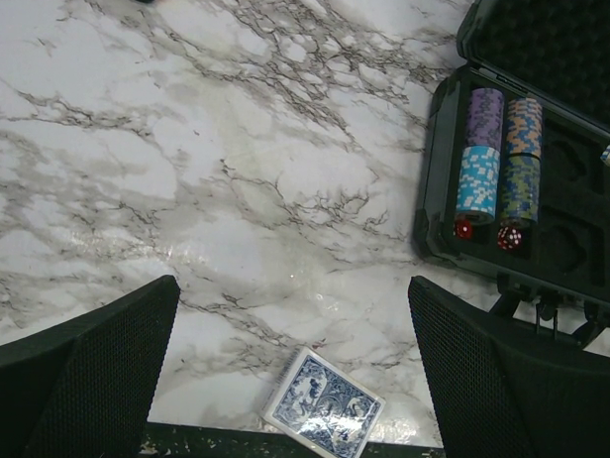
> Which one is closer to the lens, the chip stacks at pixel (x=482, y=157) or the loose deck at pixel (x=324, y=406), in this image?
The loose deck
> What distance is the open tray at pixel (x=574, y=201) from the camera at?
41.4 cm
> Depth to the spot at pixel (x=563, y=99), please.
44.7 cm
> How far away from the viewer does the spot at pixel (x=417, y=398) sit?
36.4 cm
